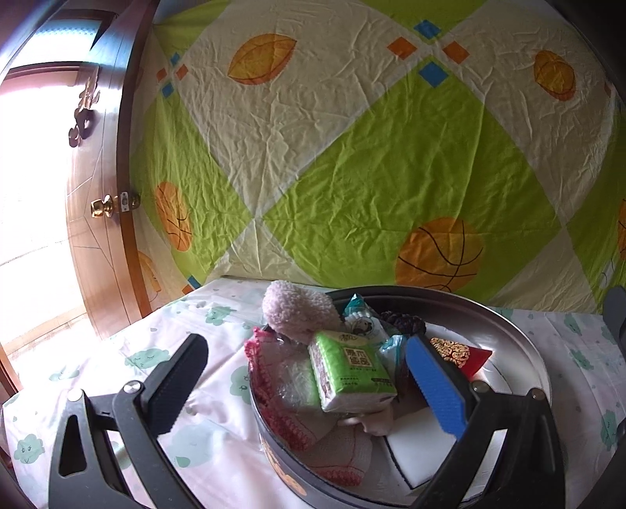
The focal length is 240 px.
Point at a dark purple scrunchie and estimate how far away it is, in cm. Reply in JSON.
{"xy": [403, 321], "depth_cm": 24.6}
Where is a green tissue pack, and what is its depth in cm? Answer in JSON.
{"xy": [348, 372], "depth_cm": 14.6}
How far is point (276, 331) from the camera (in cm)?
19.6
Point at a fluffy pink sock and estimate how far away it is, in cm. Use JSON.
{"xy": [297, 309], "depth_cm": 19.0}
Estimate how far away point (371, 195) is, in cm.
33.5
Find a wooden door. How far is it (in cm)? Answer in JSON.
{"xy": [106, 235], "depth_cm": 54.6}
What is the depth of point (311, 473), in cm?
8.1
